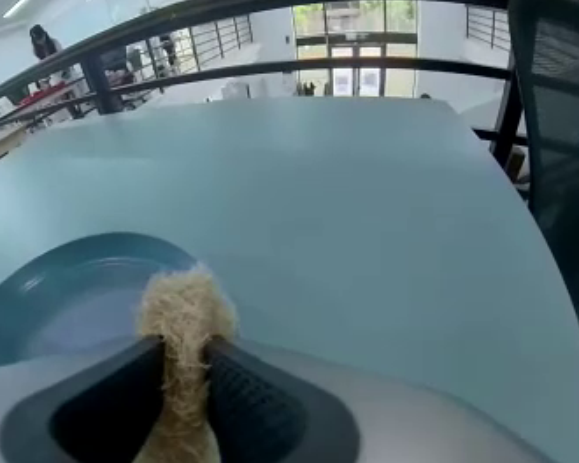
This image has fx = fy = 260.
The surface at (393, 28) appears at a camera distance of 486.1 cm.
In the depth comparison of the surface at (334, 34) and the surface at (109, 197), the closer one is the surface at (109, 197).
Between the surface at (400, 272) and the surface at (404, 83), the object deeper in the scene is the surface at (404, 83).
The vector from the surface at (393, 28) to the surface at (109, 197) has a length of 667.8 cm.
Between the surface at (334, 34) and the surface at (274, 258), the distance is 655.9 cm.
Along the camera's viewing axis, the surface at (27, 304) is 16.2 cm out.
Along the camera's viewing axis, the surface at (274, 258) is 23.8 cm out.
